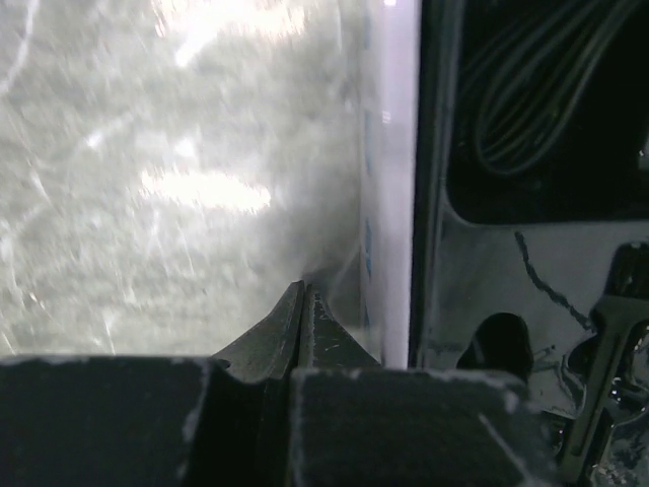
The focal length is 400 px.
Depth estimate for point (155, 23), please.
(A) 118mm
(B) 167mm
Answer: A
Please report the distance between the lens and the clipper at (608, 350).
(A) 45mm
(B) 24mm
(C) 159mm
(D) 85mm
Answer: C
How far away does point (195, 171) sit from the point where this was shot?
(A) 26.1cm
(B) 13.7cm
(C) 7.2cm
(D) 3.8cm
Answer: B
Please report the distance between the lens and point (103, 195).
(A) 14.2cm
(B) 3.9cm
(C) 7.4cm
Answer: A
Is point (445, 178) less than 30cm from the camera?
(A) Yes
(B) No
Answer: A
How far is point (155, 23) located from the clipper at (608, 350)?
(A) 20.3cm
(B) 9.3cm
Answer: A
